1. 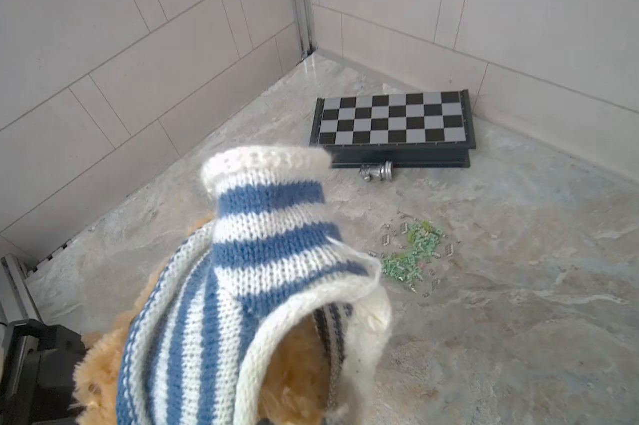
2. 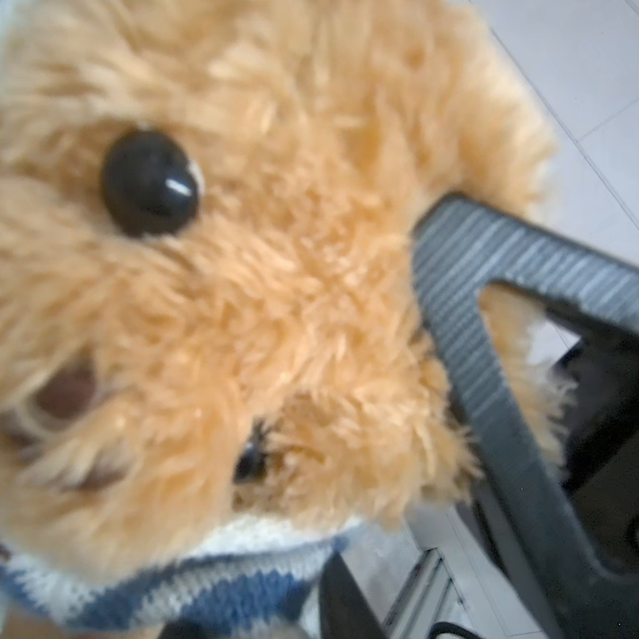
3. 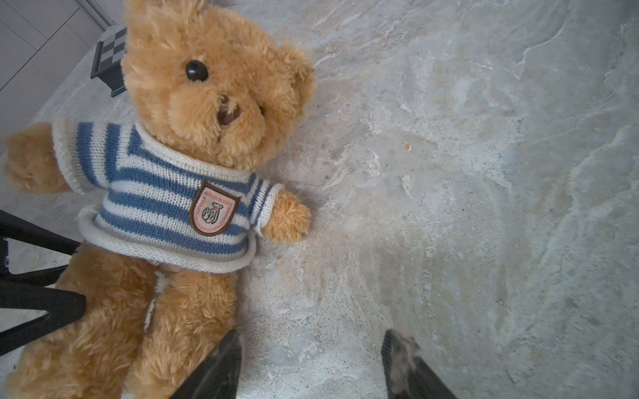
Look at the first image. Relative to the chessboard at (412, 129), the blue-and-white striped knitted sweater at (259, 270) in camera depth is closer.
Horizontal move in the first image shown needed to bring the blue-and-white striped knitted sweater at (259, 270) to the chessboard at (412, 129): right.
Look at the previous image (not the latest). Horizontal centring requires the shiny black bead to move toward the right.
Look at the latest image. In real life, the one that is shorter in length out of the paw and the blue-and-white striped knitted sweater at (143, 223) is the paw.
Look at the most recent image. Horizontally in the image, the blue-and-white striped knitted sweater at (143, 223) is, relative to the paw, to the left.
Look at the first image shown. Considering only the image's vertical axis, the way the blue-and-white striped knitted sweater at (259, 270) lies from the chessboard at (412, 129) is down.
